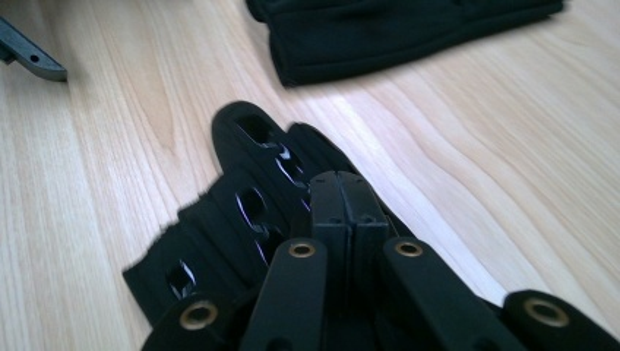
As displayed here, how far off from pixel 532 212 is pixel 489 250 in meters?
0.03

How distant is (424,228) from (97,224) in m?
0.14

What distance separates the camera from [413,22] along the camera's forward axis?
0.578ft

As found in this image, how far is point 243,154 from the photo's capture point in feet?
0.44

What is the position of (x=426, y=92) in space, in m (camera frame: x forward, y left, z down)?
(0.169, -0.062, -0.044)

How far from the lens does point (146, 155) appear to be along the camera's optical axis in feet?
0.49

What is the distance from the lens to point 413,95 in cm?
16.8

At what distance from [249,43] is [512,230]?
0.17 meters

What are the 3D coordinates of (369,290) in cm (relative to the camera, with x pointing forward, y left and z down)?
(7.8, -1.5, 2.8)

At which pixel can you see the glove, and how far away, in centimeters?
(242, 212), 11.6 centimeters

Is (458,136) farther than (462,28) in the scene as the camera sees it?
No

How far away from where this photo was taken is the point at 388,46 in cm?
16.9

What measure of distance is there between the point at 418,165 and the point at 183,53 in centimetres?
14.2

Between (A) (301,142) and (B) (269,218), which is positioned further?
(A) (301,142)

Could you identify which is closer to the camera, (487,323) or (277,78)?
(487,323)

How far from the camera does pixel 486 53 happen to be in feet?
0.60

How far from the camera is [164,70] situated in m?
0.17

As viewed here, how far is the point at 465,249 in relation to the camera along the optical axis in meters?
0.13
